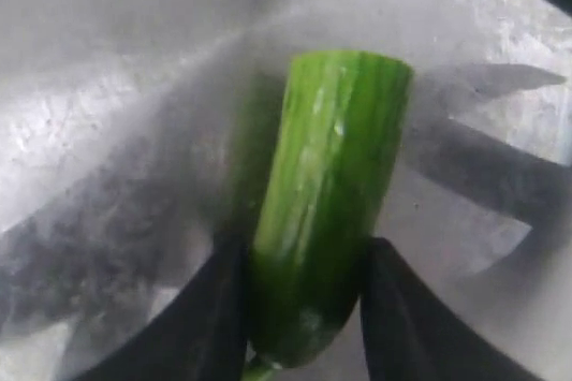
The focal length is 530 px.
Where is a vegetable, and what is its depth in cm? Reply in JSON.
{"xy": [326, 205], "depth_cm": 9.9}
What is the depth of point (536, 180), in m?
0.158
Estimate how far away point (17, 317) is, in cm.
10.9
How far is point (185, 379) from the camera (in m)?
0.067
